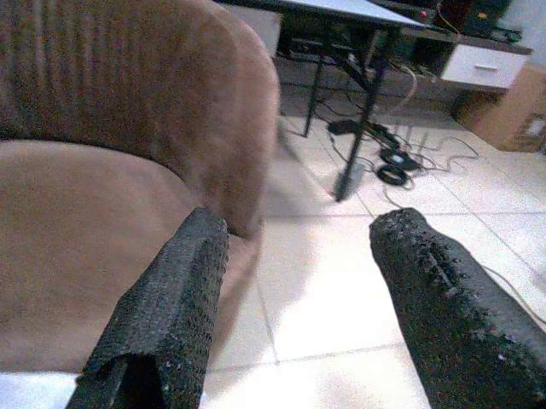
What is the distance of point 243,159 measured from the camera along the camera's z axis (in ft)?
1.928

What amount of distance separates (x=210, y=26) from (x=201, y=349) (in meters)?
0.746

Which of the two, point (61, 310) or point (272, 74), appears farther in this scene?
point (272, 74)

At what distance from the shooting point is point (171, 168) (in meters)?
0.797

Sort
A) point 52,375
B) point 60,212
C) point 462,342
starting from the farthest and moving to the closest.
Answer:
point 60,212 > point 52,375 > point 462,342

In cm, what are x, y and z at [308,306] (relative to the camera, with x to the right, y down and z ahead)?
(10.3, 30.7, 102.2)

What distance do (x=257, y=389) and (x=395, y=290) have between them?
0.833 meters

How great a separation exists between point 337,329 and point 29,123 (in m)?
0.929

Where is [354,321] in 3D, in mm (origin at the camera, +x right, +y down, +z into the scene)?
(236, 349, 1009)

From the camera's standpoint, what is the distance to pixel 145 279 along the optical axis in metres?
0.067

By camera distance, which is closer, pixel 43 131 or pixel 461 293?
pixel 461 293

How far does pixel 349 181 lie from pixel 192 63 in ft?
2.984

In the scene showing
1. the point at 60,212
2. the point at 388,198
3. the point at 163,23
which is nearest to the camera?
the point at 60,212

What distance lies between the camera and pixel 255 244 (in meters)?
0.703

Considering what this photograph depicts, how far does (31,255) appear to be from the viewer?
51.6 centimetres

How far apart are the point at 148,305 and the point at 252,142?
0.537 meters

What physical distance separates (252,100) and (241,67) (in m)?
0.077

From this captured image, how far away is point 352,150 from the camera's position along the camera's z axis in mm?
1331

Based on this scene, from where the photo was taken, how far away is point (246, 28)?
2.370 feet

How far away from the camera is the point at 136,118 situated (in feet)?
2.549

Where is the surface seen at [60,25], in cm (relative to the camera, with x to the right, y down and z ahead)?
(-44.7, -36.9, 72.3)

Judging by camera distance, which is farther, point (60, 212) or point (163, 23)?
point (163, 23)

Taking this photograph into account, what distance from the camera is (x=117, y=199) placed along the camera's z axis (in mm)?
658
